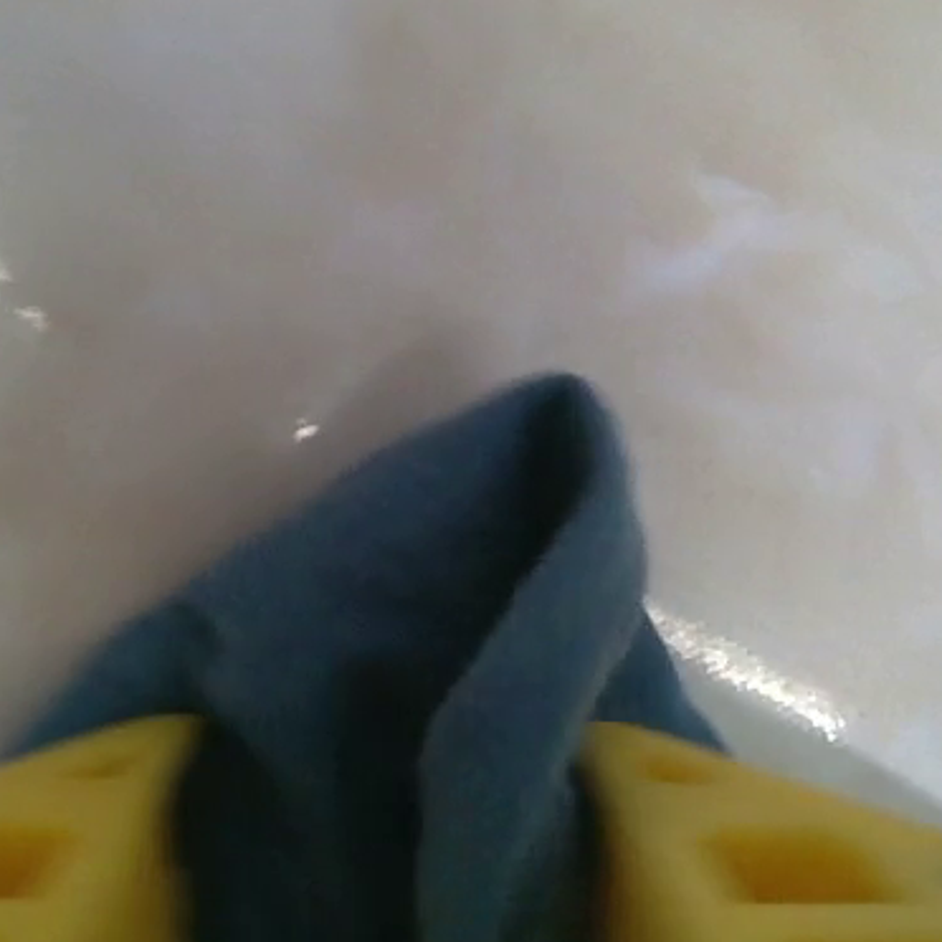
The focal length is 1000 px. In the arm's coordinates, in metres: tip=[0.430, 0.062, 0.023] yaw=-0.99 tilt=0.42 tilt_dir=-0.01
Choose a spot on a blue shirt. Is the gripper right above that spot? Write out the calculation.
Blue shirt: pixel (444, 626)
Spot straight below the gripper: (384, 769)
Offset right in the picture: about 0.005 m
Offset up in the picture: about 0.015 m
Picture right, in the arm's axes = (cos(yaw), sin(yaw)) = (cos(-0.99), sin(-0.99)) = (0.549, -0.836)
Picture up, in the arm's axes = (-sin(yaw), cos(yaw)) = (0.836, 0.549)
Move = offset right * picture right + offset up * picture up = 0.005 * (0.549, -0.836) + 0.015 * (0.836, 0.549) = (0.015, 0.004) m
New position = tip + move = (0.430, 0.062) + (0.015, 0.004) = (0.445, 0.066) m
Length of the move = sqrt(0.015^2 + 0.004^2) = 0.016 m
Lined up (within 0.02 m)? 0.016 < 0.02, so yes
